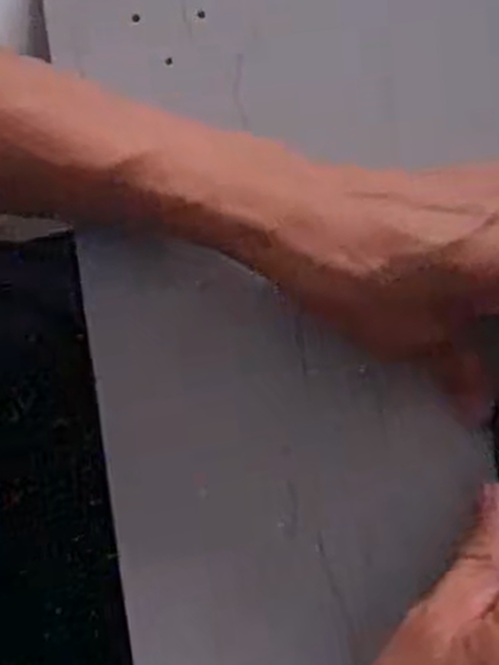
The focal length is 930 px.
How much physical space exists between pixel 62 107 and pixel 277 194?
8.1 centimetres

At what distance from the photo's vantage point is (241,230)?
303 mm

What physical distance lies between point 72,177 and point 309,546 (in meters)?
0.163

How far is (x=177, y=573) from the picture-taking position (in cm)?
38.0

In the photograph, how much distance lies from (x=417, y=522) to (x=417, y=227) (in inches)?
4.68

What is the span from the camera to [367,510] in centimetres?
36.0

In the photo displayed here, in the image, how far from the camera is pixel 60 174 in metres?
0.319

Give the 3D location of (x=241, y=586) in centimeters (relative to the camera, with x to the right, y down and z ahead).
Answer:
(-0.2, 9.4, 37.3)

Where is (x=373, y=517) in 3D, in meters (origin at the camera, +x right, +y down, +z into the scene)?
(0.047, 0.068, 0.359)

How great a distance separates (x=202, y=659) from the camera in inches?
14.56

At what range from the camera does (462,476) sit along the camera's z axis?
0.347m

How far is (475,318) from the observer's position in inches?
12.25

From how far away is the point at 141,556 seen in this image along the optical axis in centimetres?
38.1

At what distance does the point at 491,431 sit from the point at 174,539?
12.9cm

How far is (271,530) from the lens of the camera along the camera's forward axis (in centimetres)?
37.0

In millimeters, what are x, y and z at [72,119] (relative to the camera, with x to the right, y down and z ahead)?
(-60, -72, 314)

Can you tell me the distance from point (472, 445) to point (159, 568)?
0.130m

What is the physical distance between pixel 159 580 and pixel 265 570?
43 millimetres
